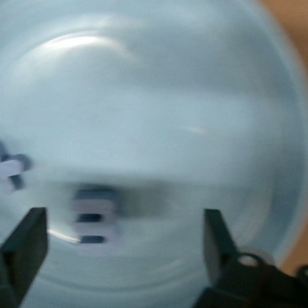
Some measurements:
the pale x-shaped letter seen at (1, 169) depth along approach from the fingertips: 1.4 centimetres
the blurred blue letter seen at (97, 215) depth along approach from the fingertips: 1.9 centimetres
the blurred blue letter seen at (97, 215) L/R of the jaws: left
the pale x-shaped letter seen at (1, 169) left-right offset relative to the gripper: left 6.4 centimetres
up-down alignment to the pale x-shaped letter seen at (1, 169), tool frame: up 2.8 centimetres
